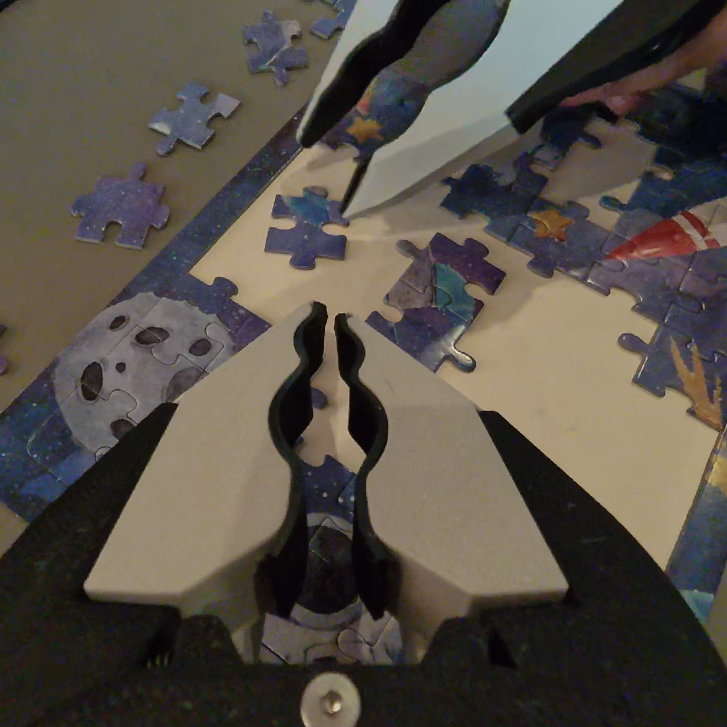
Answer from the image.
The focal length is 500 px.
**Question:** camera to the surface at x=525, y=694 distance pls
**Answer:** 5.2cm

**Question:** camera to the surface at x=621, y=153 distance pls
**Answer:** 22.2cm

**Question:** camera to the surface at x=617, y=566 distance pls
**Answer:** 7.0cm

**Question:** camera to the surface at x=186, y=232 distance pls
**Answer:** 19.3cm

